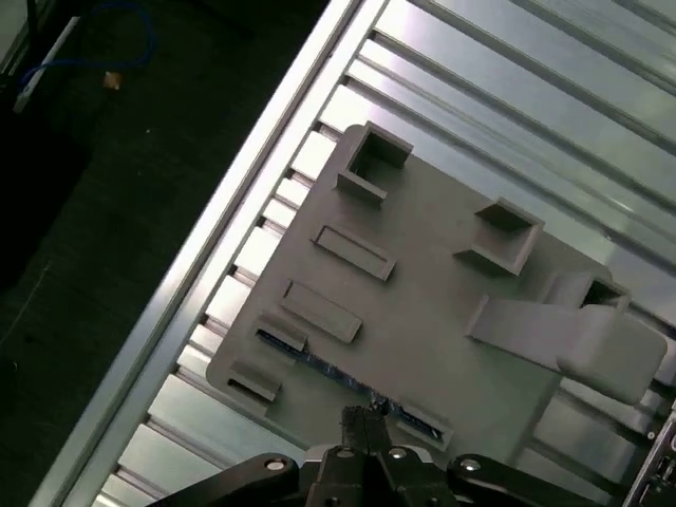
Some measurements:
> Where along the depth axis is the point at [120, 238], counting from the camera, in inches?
roughly 42.8 inches
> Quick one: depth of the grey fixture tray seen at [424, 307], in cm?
roughly 28.8 centimeters
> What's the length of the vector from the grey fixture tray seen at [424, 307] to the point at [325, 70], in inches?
roughly 7.2 inches
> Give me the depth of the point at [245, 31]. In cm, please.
roughly 112.4 centimeters
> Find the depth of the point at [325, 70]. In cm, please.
roughly 30.2 centimeters
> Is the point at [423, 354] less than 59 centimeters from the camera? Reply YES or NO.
YES
